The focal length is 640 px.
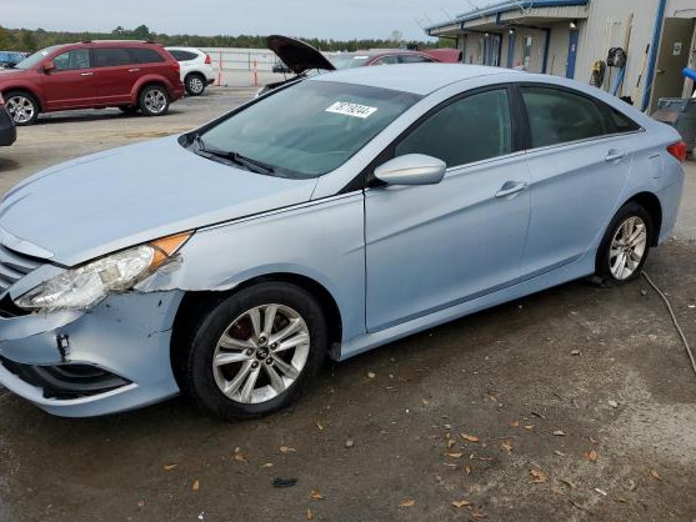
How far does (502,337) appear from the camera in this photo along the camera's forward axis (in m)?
4.01

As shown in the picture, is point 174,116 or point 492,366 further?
point 174,116

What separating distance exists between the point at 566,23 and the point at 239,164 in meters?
19.9

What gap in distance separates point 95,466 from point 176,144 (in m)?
2.01

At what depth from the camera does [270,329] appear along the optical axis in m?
2.99

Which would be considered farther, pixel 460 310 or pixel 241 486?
pixel 460 310

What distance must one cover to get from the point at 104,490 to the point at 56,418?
623mm

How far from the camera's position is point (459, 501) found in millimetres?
2620

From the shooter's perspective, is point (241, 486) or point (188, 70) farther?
point (188, 70)

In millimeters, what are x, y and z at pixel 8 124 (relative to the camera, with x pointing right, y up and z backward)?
(-4627, 1862, -8665)

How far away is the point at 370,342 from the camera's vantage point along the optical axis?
11.1 feet

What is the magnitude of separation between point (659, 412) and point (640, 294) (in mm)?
1629

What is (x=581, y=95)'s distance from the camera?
4.32 metres

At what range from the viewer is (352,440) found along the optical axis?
3.00 metres

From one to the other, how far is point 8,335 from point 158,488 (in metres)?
0.89

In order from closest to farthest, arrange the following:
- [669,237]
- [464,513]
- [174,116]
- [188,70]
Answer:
[464,513] < [669,237] < [174,116] < [188,70]

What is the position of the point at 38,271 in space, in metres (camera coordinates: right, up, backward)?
(-1.27, -0.04, -2.63)

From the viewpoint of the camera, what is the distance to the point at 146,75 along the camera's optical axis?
50.1ft

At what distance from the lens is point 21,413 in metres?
3.13

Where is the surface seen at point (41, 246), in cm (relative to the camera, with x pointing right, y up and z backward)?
(-130, 6, -271)

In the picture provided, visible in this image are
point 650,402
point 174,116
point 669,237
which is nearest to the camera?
point 650,402

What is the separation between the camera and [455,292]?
3635 mm

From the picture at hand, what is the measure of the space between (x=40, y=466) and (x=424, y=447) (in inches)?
66.0
